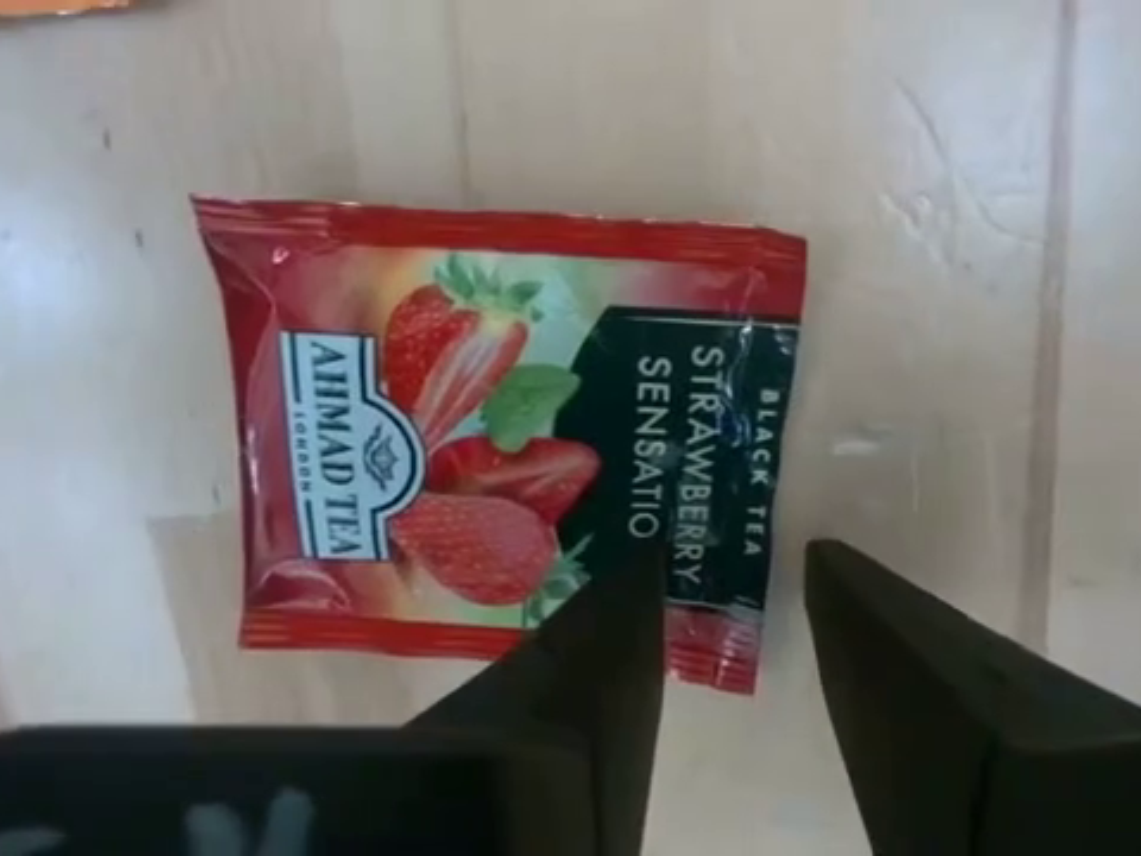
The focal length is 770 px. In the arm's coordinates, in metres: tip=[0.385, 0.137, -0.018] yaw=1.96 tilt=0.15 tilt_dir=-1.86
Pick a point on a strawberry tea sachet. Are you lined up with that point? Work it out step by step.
Strawberry tea sachet: at (517, 369)
Where the gripper would land: (740, 564)
Offset right in the picture ~ -0.024 m
Offset up in the picture ~ 0.030 m
Picture right, in the arm's axes = (cos(yaw), sin(yaw)) = (cos(1.96), sin(1.96)) = (-0.379, 0.925)
Picture up, in the arm's axes = (-sin(yaw), cos(yaw)) = (-0.925, -0.379)
Move = offset right * picture right + offset up * picture up = -0.024 * (-0.379, 0.925) + 0.030 * (-0.925, -0.379) = (-0.019, -0.034) m
Goal = tip + move = (0.385, 0.137) + (-0.019, -0.034) = (0.366, 0.103) m
Distance to move = sqrt((-0.019)**2 + (-0.034)**2) = 0.039 m
Lined up (within 0.02 m)? 0.039 >= 0.02, so no
